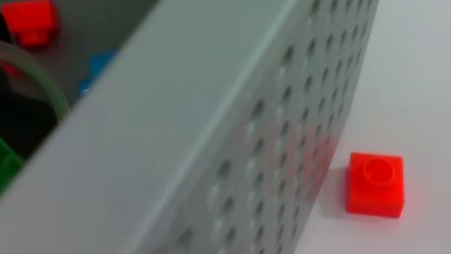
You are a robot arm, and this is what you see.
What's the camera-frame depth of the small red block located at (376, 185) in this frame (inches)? 8.4 inches.
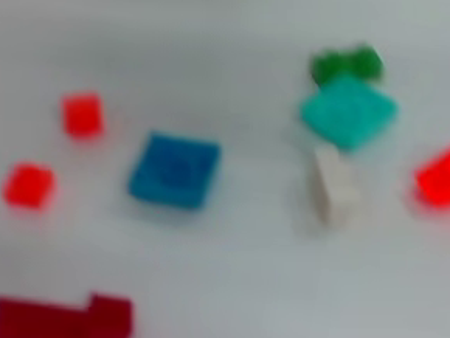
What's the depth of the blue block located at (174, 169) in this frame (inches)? 15.3 inches.
